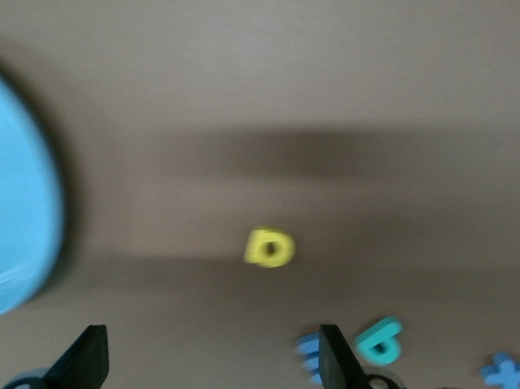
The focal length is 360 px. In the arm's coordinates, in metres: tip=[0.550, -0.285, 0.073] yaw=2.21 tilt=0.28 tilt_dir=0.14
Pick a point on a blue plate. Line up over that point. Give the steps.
Blue plate: pixel (0, 207)
Going straight down, the gripper lands at: (236, 253)
Offset right in the image ~ -0.158 m
Offset up in the image ~ 0.032 m
Image right, in the arm's axes = (cos(yaw), sin(yaw)) = (cos(2.21), sin(2.21)) = (-0.597, 0.803)
Image up, in the arm's axes = (-sin(yaw), cos(yaw)) = (-0.803, -0.597)
Move = offset right * image right + offset up * image up = -0.158 * (-0.597, 0.803) + 0.032 * (-0.803, -0.597) = (0.069, -0.146) m
New position = tip + move = (0.550, -0.285) + (0.069, -0.146) = (0.619, -0.431) m
Length of the move = sqrt(0.069**2 + (-0.146)**2) = 0.161 m
Lined up before the move (within 0.02 m)? 0.161 >= 0.02, so no
